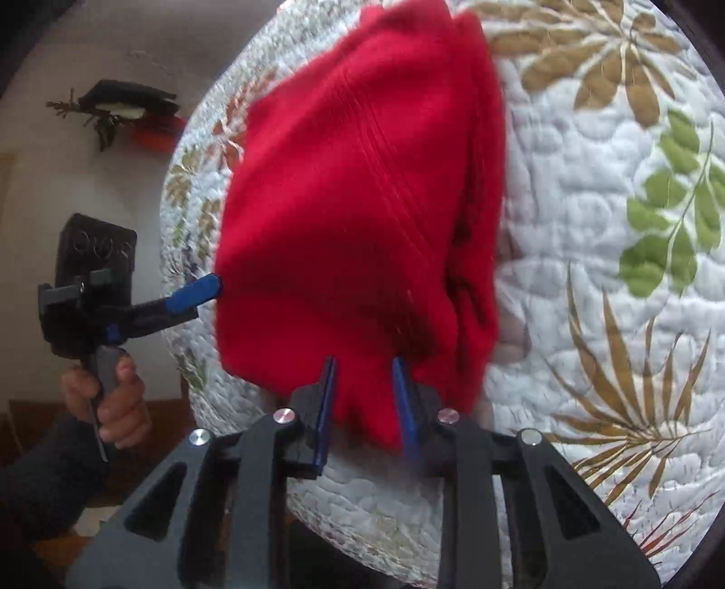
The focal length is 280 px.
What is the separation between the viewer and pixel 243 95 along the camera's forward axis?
0.988 feet

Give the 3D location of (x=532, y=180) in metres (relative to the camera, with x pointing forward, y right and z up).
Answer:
(0.098, 0.074, 0.051)

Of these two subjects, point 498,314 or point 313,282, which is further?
point 313,282

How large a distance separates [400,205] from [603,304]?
93mm

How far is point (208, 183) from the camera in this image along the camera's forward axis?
1.078 feet

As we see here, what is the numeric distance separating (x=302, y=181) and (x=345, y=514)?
0.876 ft

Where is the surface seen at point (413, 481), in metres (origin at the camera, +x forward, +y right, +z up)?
(0.155, 0.033, -0.123)

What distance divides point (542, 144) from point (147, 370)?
8.148 feet

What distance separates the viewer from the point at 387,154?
0.095 m

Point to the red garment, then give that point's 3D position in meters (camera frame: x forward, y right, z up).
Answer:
(354, 204), at (0.106, -0.004, 0.037)

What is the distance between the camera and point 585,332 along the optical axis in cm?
8.6

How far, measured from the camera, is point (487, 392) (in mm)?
112

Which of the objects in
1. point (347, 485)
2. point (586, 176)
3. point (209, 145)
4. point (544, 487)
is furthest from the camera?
point (209, 145)

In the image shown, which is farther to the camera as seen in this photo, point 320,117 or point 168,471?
point 320,117

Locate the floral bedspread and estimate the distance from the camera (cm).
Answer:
[589, 272], 8.7 cm

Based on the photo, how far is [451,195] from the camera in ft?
0.312

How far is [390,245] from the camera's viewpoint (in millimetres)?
103

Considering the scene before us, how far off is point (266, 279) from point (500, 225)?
0.129 m

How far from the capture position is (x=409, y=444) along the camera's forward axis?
74 mm
